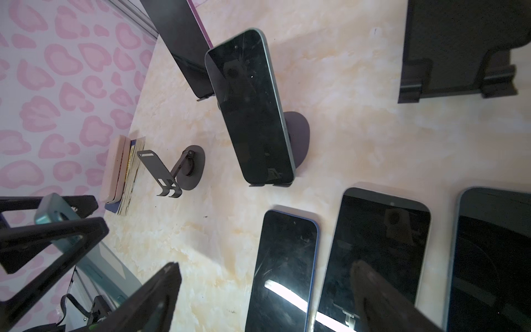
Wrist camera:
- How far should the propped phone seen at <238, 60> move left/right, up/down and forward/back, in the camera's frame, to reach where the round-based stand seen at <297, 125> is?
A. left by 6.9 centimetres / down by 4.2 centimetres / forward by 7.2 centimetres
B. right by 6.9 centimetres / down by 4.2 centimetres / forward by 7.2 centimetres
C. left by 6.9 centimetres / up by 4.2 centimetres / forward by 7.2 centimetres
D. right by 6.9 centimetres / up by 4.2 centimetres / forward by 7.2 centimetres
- B
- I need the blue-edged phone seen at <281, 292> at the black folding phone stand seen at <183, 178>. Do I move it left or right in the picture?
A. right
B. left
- B
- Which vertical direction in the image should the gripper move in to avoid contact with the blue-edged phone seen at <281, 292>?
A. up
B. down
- A
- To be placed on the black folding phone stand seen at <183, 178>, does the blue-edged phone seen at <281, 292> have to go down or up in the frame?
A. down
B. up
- B
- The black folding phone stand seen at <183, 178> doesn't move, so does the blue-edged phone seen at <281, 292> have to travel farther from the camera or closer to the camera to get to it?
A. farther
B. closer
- A
